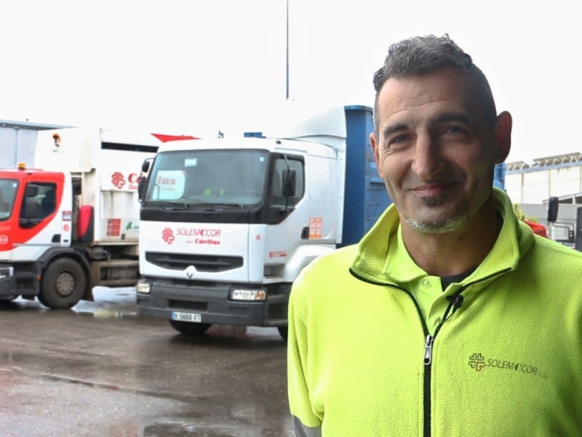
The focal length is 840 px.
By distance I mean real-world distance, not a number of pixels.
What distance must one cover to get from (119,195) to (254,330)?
13.8ft

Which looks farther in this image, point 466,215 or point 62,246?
point 62,246

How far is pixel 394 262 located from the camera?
1.90m

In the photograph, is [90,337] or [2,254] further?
[2,254]

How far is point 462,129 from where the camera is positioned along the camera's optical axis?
176cm

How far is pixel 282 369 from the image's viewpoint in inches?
393

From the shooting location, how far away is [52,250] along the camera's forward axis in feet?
49.8

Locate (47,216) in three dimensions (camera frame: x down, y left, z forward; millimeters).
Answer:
(-28, 4376, 15134)

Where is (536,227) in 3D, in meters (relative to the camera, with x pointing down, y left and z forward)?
(0.15, -3.97, 13.50)

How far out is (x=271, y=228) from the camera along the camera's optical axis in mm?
10886

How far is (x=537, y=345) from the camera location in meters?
1.61

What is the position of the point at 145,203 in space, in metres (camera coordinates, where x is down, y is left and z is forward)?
(-0.21, 2.02, 11.66)

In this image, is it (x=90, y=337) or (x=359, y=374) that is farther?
(x=90, y=337)

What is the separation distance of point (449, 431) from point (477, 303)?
26cm

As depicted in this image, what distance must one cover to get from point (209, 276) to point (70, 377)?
2500 mm

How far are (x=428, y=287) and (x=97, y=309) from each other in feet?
48.0

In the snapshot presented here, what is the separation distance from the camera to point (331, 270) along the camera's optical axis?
1938 millimetres

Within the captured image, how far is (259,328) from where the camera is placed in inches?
550

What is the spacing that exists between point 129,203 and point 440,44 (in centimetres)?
1473

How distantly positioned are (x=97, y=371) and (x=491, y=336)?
849 cm

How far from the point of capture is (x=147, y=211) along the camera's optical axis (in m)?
11.6

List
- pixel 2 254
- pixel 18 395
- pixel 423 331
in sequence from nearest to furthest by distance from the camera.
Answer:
pixel 423 331, pixel 18 395, pixel 2 254

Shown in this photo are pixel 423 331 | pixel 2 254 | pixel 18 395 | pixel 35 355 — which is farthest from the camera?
pixel 2 254
